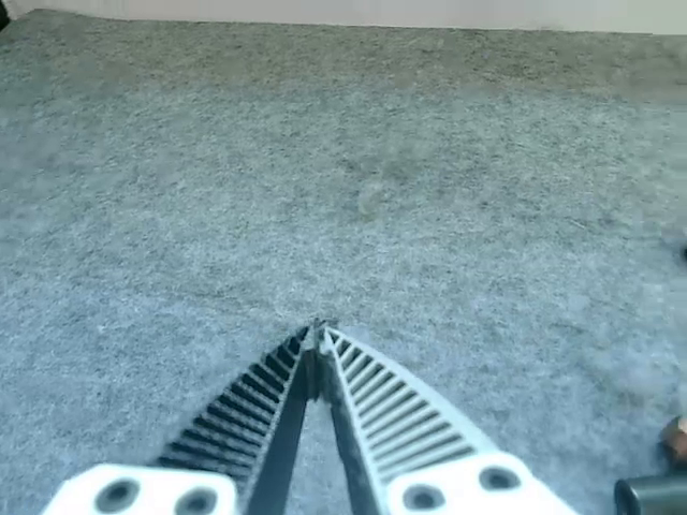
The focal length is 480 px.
Seen from the camera, which is farther off, point 165,344 or the sleeve at pixel 652,498? -> point 165,344
What's the camera depth reading for point 412,54? -> 39.0 centimeters
I'd like the distance from the camera to point 418,428. -> 9.2 centimeters
From this vantage point, how far off is point 73,318? -> 25.4 centimeters
Based on this photo, what's the distance between point 34,56 and the sleeve at pixel 652,498? -> 54.7 centimeters
is point 34,56 closer than 60 centimeters to the camera
Write 1 for yes and 0 for no. -> 1
From the camera, how far is point 421,249? -> 26.2 centimeters
